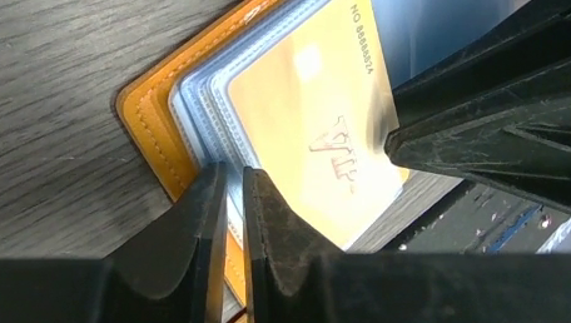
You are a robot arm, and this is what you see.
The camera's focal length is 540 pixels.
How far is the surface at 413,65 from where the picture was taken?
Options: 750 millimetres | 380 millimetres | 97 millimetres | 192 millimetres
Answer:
192 millimetres
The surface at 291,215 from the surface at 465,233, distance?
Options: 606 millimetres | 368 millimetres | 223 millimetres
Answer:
223 millimetres
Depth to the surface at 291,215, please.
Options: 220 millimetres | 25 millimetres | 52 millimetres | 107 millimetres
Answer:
107 millimetres
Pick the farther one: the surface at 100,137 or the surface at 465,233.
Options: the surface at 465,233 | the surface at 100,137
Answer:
the surface at 465,233
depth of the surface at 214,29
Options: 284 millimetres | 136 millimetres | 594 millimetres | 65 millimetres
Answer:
136 millimetres
